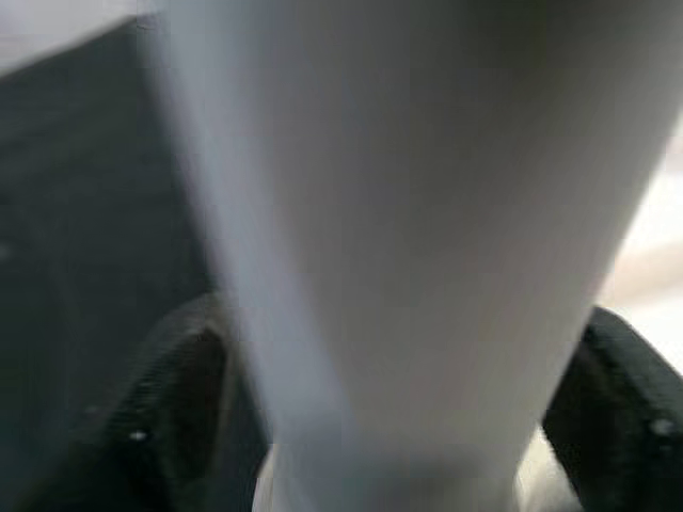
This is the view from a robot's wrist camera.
Q: Relative to the camera, is the surface at (523, 45) farther off than the surface at (156, 476)?
A: No.
Q: Depth of the surface at (578, 424) minus depth of the surface at (561, 65), in centimeters? Round it.
A: Approximately 3 centimetres.
Q: in the picture how much farther away the surface at (189, 463) is than the surface at (371, 133)
Answer in centimeters. Round it.
A: Approximately 2 centimetres.
Q: Estimate, in the real 3D scene, the distance from the surface at (132, 392) to the surface at (523, 45). Answer in centimeters. Round it.
A: Approximately 7 centimetres.
Q: How far away does the surface at (132, 392) sit from the point where this was shot, in centimeters? Round it.
A: Approximately 6 centimetres.
